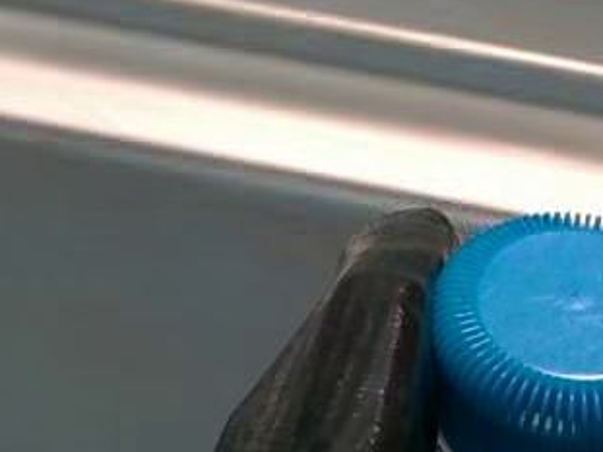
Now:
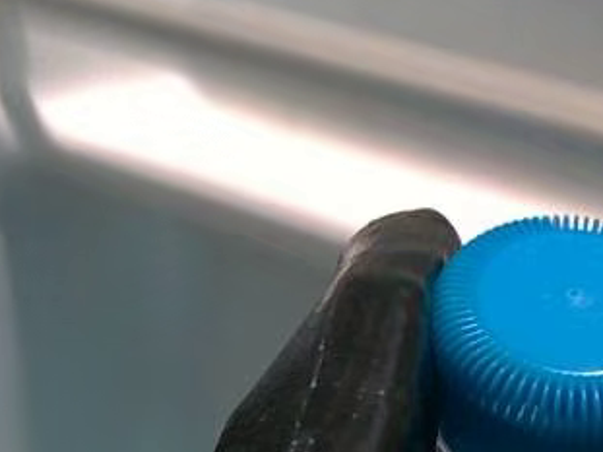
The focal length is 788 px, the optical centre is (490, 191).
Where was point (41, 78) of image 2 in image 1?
out of view
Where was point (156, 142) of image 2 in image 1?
out of view
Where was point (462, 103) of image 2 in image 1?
[223, 23]
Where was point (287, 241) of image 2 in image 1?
[82, 145]
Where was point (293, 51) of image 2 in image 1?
out of view
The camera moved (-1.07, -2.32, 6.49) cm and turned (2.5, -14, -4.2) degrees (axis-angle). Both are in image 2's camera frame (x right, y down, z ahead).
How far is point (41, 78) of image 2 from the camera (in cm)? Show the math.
In image 1: out of view, so can't triangulate
Estimated depth ≈ 21.7 cm
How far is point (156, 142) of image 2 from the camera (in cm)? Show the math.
In image 1: out of view, so can't triangulate
Estimated depth ≈ 21.2 cm
